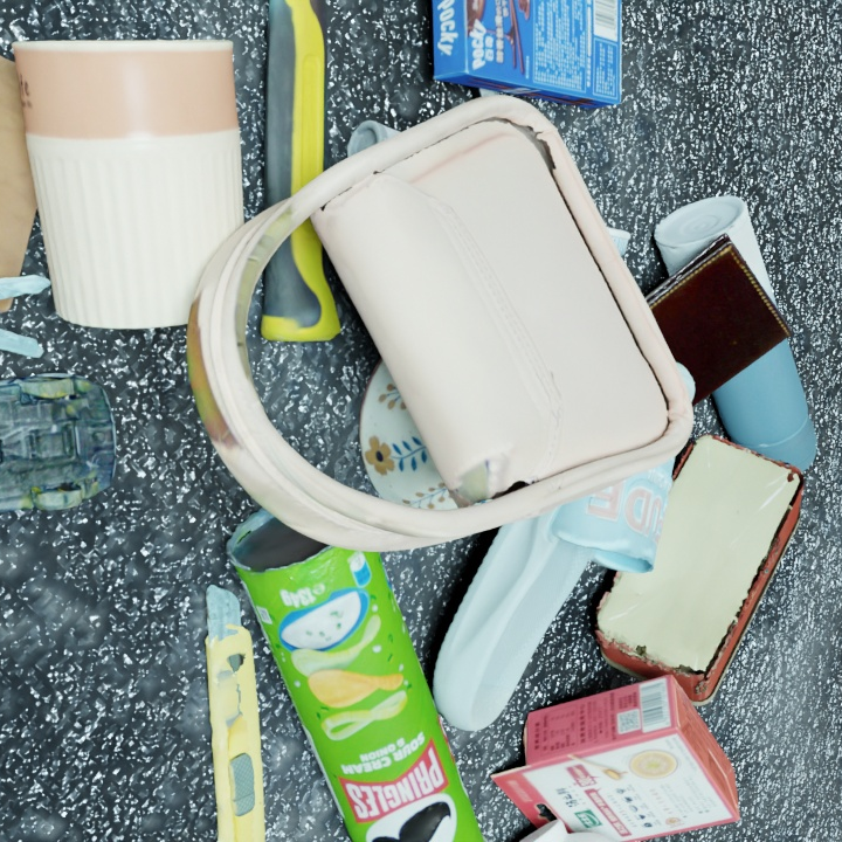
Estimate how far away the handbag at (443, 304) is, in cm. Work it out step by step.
Edges: (210, 442), (619, 253)
Physical size parallel to the image plane ≈ 19.4 cm
Size in pixels = √((619 - 210)² + (442 - 253)²) = 451 px
Focal length ≈ 1070 px
Distance = focal length × physical size / size in pixels = 1070 × 19.4 / 451 = 46.0 cm
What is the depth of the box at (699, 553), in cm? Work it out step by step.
Edges: (752, 452), (641, 677)
Physical size parallel to the image plane ≈ 16.9 cm
Size in pixels = √((752 - 641)² + (677 - 452)²) = 251 px
Distance = focal length × physical size / size in pixels = 1070 × 16.9 / 251 = 72.0 cm
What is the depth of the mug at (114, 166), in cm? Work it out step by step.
Edges: (128, 41), (128, 328)
Physical size parallel to the image plane ≈ 12.0 cm
Size in pixels = 328 - 41 = 287 px
Distance = focal length × physical size / size in pixels = 1070 × 12.0 / 287 = 44.7 cm
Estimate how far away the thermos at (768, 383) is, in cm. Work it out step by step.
Edges: (709, 198), (799, 469)
Physical size parallel to the image plane ≈ 20.5 cm
Size in pixels = √((799 - 709)² + (469 - 198)²) = 286 px
Distance = focal length × physical size / size in pixels = 1070 × 20.5 / 286 = 76.7 cm
